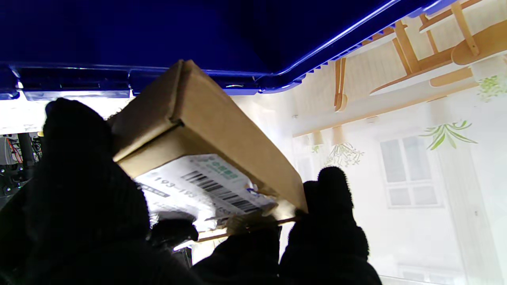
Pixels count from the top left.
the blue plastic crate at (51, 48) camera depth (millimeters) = 149
